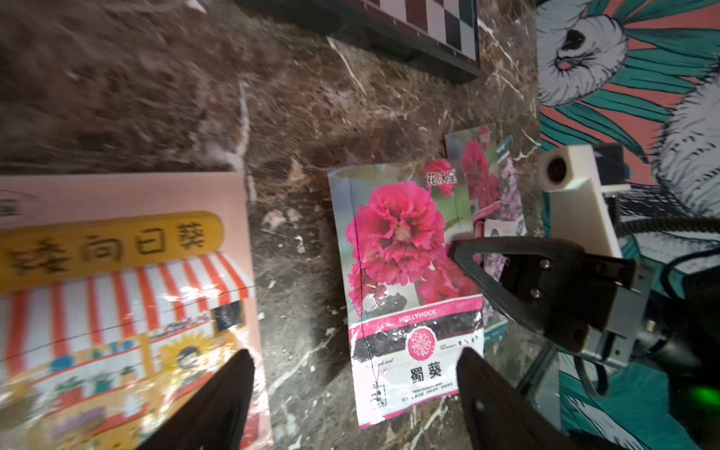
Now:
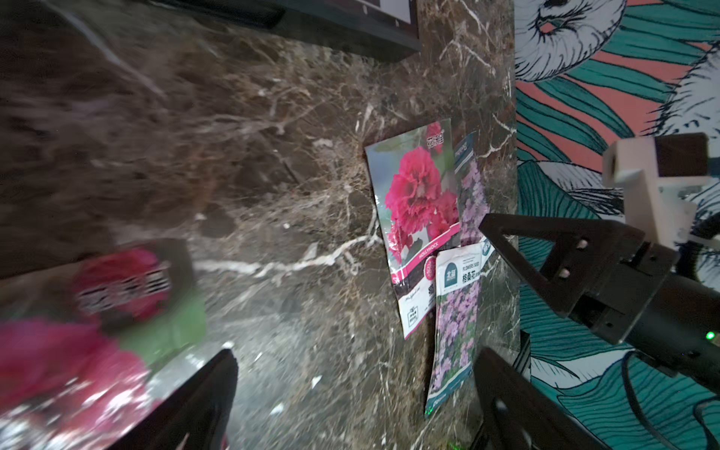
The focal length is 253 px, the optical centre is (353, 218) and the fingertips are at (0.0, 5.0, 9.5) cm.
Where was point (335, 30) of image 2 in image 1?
[434, 64]
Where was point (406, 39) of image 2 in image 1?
[474, 70]
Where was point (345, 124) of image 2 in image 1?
[434, 120]
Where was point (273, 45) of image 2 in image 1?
[404, 71]
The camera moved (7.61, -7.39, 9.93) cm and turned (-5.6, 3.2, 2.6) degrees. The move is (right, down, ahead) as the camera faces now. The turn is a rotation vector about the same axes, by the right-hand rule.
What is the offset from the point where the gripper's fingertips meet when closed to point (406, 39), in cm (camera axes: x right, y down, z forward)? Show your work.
In image 1: (474, 70)
Lens distortion: small
Corrected for the turn = (474, 70) rotated by (5.6, -3.2, -2.6) degrees = (457, 34)
Shift in x = 457 - 406 = 51 px
Pixels from centre = 457 - 353 = 104 px
Depth = (focal length × move right - pixels from centre × move ahead) / shift = (253 × 7.61 - 104 × 9.93) / 51 = (1925.33 - 1032.72) / 51 = 892.61 / 51 = 17.5 cm
Right of the camera ≈ 3.7 cm
Down from the camera ≈ -11.6 cm
Offset = (right, down, depth) - fingertips = (3.7, -11.6, 17.5) - (0.0, 5.0, 9.5) = (3.7, -16.6, 8.0) cm
Between the fingers? no
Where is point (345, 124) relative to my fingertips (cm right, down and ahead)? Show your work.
In image 1: (434, 120)
Lens distortion: small
Corrected for the turn = (434, 120) rotated by (5.6, -3.2, -2.6) degrees = (417, 89)
Shift in x = 417 - 345 = 72 px
Pixels from centre = 417 - 353 = 64 px
Depth = (focal length × move right - pixels from centre × move ahead) / shift = (253 × 7.61 - 64 × 9.93) / 72 = (1925.33 - 635.52) / 72 = 1289.81 / 72 = 17.9 cm
Right of the camera ≈ -0.5 cm
Down from the camera ≈ -6.2 cm
Offset = (right, down, depth) - fingertips = (-0.5, -6.2, 17.9) - (0.0, 5.0, 9.5) = (-0.5, -11.2, 8.4) cm
Between the fingers? no
